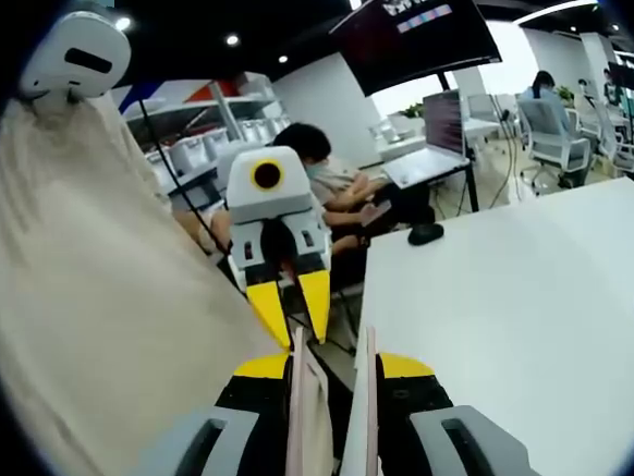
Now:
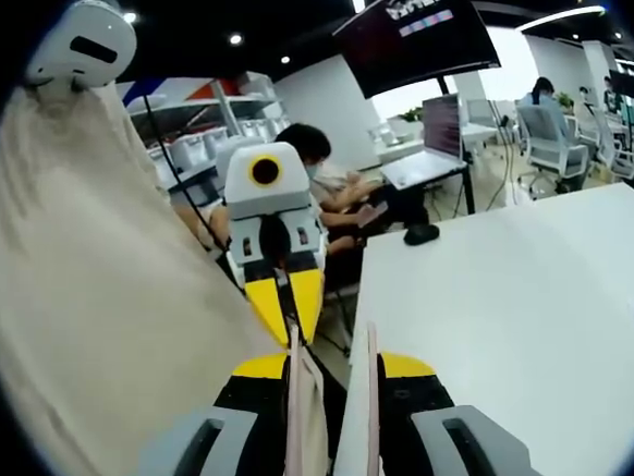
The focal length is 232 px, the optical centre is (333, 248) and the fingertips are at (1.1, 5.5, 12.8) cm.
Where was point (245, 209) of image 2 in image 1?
[247, 214]
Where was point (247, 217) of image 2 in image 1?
[249, 221]
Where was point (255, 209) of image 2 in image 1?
[257, 213]
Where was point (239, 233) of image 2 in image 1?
[240, 237]
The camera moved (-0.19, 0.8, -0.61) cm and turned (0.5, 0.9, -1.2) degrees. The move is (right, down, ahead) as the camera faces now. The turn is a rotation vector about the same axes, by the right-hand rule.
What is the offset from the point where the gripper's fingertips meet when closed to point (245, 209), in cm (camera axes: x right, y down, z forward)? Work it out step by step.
Same point in image 1: (247, 214)
Lens distortion: small
Corrected for the turn = (247, 214) rotated by (-0.5, -0.9, 1.2) degrees = (244, 214)
Parallax in y = 214 - 209 = 5 px, too small to triangulate
Depth by eye ≈ 18.3 cm
Right of the camera ≈ -7.4 cm
Down from the camera ≈ -3.2 cm
Offset = (right, down, depth) - fingertips = (-7.4, -3.2, 18.3) - (1.1, 5.5, 12.8) = (-8.5, -8.7, 5.5) cm
Between the fingers? no
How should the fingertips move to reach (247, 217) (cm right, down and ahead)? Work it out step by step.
Same point in image 1: (249, 221)
Lens distortion: small
Corrected for the turn = (249, 221) rotated by (-0.5, -0.9, 1.2) degrees = (246, 221)
Parallax in y = 221 - 217 = 4 px, too small to triangulate
Depth by eye ≈ 19.0 cm
Right of the camera ≈ -7.4 cm
Down from the camera ≈ -2.7 cm
Offset = (right, down, depth) - fingertips = (-7.4, -2.7, 19.0) - (1.1, 5.5, 12.8) = (-8.5, -8.2, 6.2) cm
Between the fingers? no
